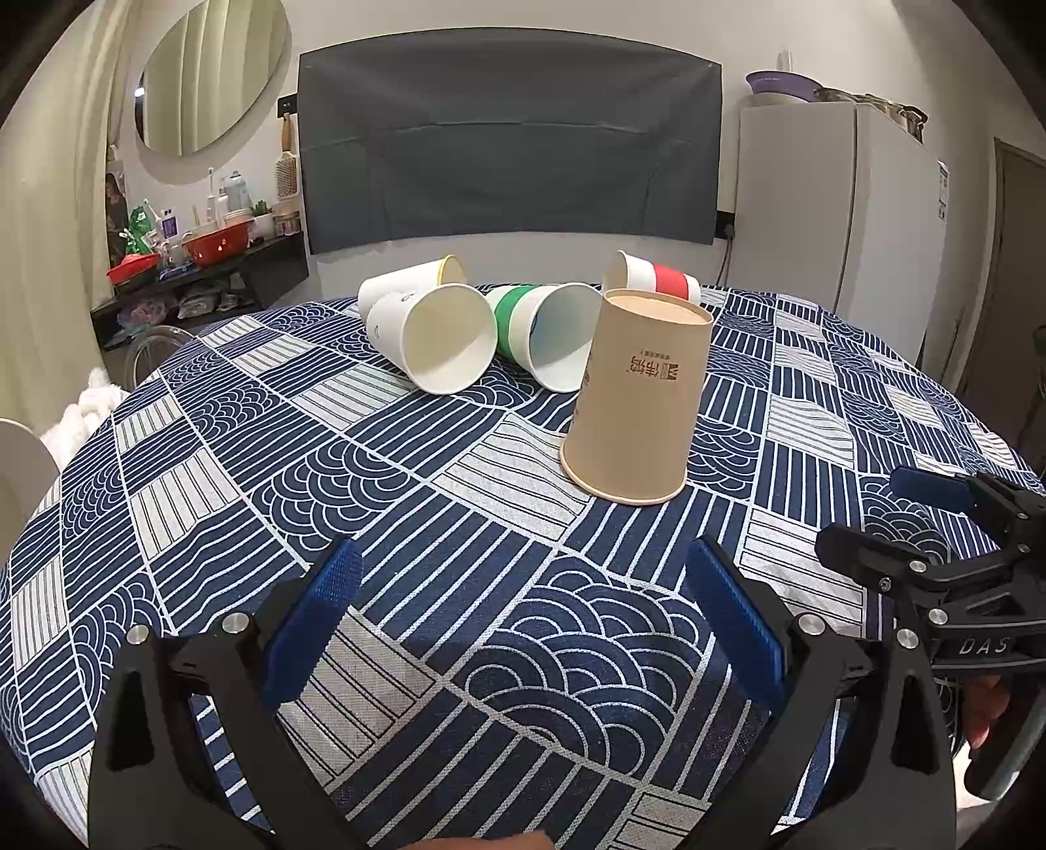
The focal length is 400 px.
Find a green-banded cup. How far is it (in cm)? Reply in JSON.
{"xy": [546, 334], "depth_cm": 30.8}
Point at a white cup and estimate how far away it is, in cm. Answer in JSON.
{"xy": [435, 340], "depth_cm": 26.4}
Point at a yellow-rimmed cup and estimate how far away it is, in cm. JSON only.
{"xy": [409, 282], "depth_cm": 32.4}
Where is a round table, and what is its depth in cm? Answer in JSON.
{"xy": [197, 497], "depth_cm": 17.4}
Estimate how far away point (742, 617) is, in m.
0.07
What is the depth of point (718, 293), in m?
0.51
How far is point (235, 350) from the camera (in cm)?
35.2
